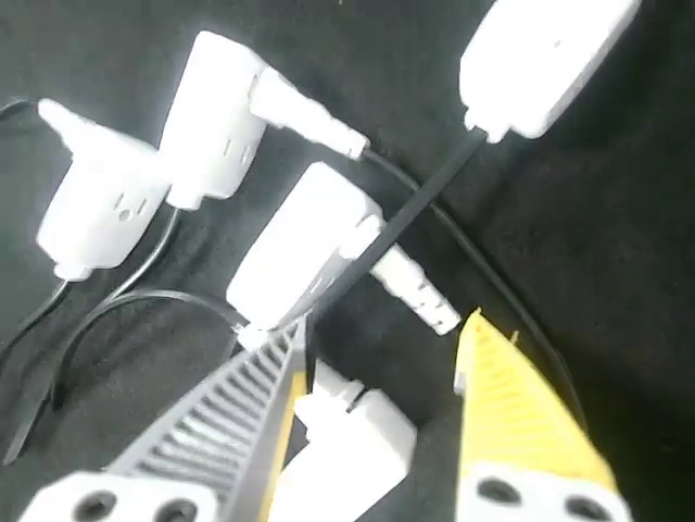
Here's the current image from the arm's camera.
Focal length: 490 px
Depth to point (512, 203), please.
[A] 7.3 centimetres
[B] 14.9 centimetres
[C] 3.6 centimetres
B
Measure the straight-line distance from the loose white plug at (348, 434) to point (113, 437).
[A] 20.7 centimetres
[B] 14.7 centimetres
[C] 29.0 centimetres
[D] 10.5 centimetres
D
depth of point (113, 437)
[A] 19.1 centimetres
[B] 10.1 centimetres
A
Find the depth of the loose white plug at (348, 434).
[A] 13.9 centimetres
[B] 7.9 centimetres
A
